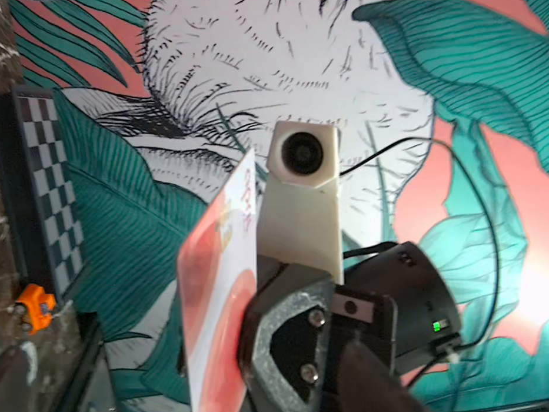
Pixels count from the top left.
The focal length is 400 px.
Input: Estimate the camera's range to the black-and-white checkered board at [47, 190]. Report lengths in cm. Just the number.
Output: 43.5
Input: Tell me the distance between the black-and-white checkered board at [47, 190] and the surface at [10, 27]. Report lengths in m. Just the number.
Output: 0.226
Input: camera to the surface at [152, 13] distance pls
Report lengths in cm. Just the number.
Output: 57.1
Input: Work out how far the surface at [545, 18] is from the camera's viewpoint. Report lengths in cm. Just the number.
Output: 69.0
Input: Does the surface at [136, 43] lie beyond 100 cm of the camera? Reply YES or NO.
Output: NO
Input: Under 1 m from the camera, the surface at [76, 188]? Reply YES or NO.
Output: YES
